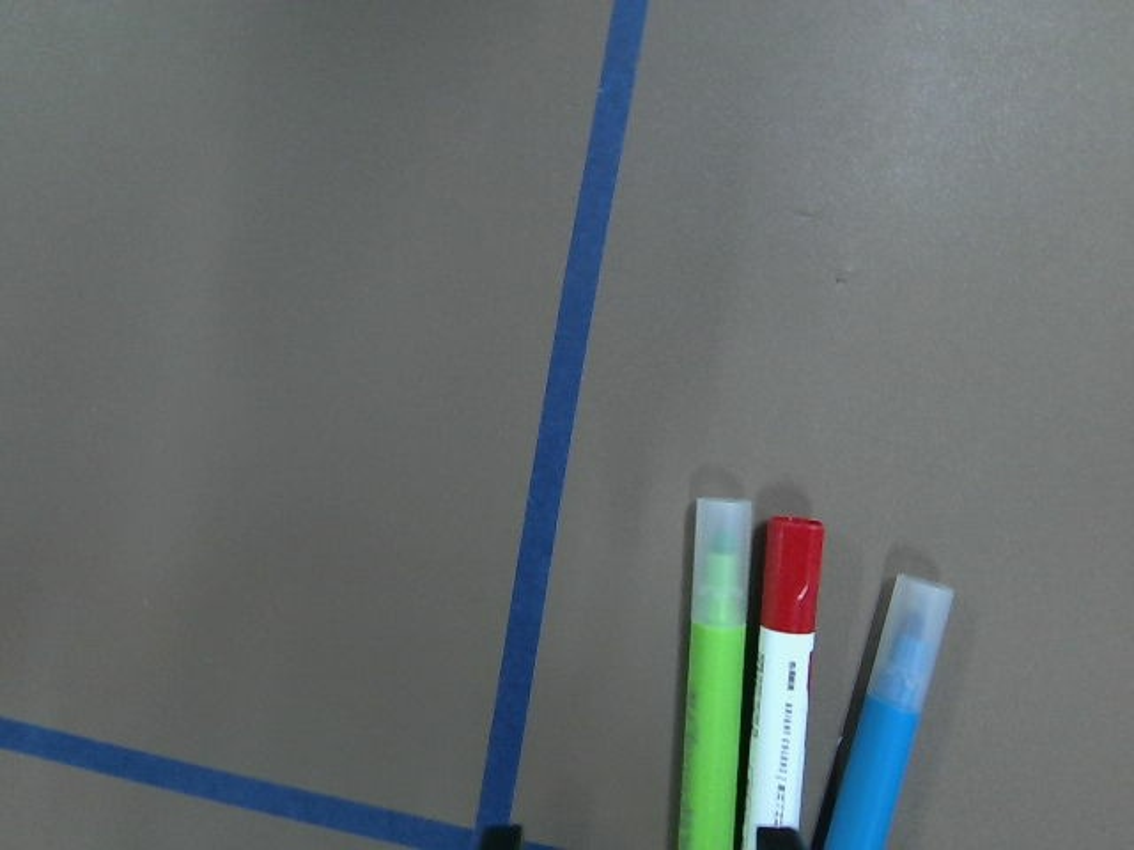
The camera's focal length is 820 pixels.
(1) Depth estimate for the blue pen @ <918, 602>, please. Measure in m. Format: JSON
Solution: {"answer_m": 0.23}
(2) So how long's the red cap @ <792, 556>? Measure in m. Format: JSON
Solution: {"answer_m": 0.03}
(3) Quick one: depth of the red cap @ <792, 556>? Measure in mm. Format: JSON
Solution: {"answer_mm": 228}
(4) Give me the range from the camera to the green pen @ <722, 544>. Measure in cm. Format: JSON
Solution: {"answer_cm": 23}
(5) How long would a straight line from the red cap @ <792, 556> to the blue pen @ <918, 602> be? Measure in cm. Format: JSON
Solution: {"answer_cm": 4}
